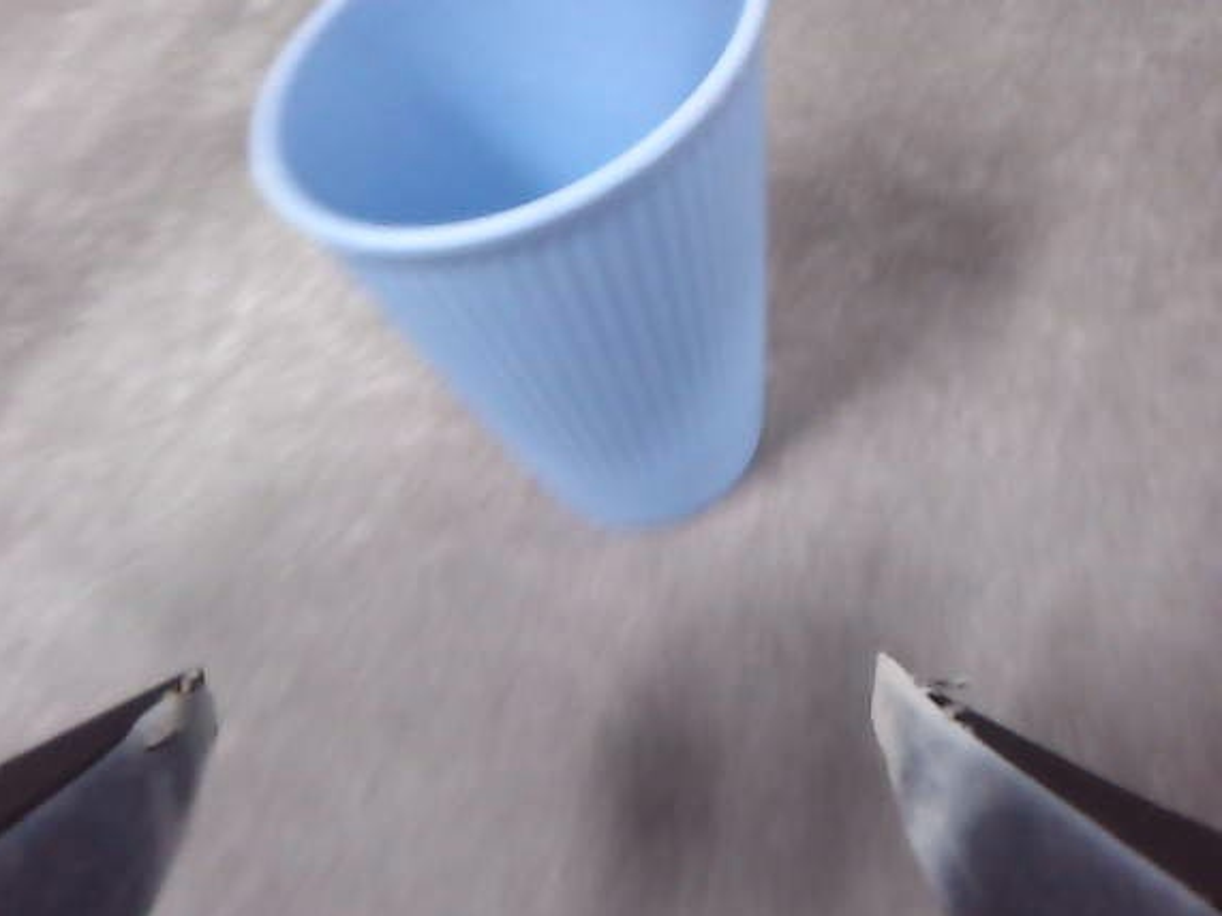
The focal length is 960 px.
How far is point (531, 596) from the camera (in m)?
0.225
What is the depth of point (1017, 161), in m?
0.244
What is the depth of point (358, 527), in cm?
25.1
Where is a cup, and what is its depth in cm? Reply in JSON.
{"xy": [538, 238], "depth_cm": 13.1}
